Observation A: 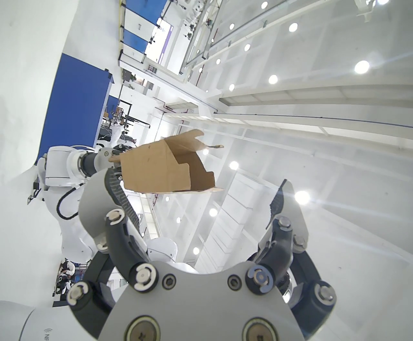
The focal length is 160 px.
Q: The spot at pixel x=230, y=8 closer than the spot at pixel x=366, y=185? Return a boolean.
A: false
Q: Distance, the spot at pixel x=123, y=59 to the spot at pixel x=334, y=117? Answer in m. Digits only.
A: 6.8
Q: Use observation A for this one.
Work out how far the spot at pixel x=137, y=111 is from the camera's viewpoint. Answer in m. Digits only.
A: 7.3
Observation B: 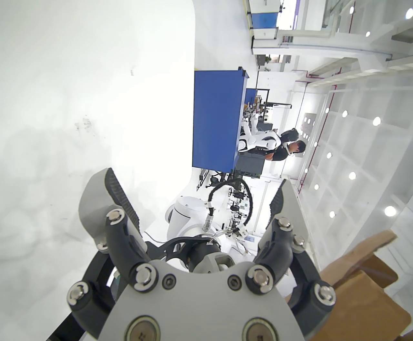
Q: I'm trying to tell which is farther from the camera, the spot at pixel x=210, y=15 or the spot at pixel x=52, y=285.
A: spot at pixel x=210, y=15
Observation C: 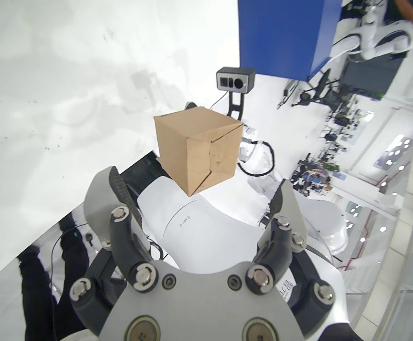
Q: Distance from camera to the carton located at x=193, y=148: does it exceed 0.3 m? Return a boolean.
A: false
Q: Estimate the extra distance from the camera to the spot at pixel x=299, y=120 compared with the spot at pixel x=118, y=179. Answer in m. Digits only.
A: 3.7
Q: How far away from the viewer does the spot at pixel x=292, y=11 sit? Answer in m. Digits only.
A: 0.6
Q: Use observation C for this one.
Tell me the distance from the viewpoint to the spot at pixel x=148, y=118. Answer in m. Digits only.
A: 0.4
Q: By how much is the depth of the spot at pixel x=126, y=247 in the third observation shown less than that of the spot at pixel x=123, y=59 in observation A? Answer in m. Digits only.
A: 5.3
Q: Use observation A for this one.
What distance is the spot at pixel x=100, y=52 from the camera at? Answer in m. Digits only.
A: 3.3
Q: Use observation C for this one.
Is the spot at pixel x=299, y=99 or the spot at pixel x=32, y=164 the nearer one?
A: spot at pixel x=32, y=164
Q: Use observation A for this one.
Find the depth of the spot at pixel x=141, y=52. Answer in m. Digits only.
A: 5.1
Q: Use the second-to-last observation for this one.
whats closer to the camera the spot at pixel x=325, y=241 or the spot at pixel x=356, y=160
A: spot at pixel x=356, y=160
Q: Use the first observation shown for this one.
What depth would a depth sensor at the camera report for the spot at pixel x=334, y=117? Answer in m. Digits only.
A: 3.1
